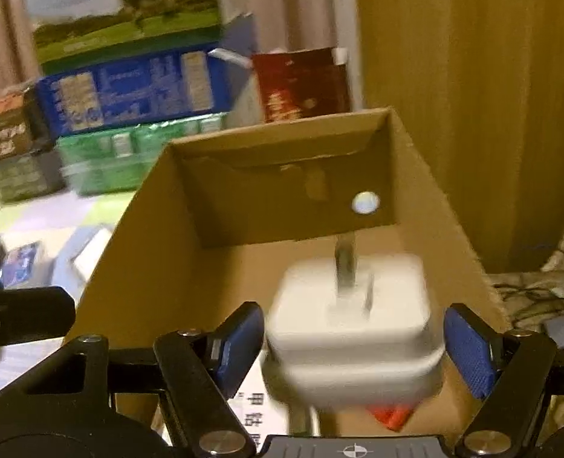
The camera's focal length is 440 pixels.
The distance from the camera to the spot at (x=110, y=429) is 61 mm.
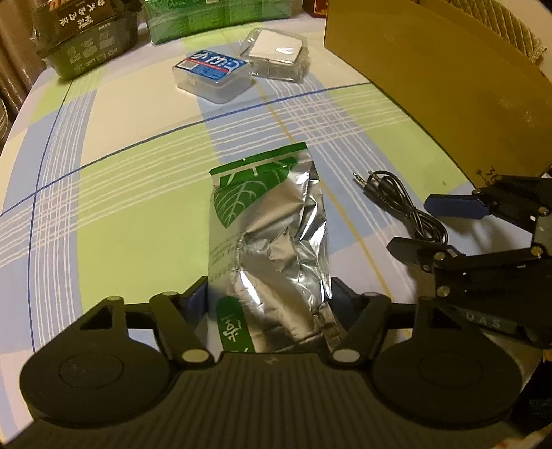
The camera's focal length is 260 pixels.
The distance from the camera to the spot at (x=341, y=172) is 211 mm.
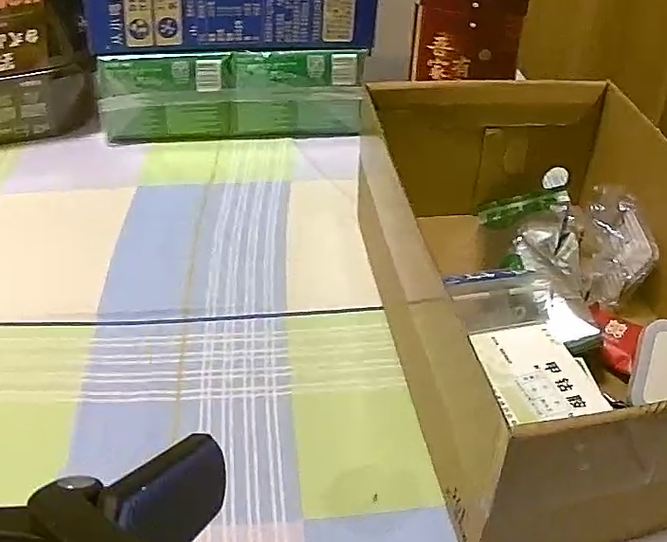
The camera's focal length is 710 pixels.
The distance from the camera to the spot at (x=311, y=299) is 530 mm.
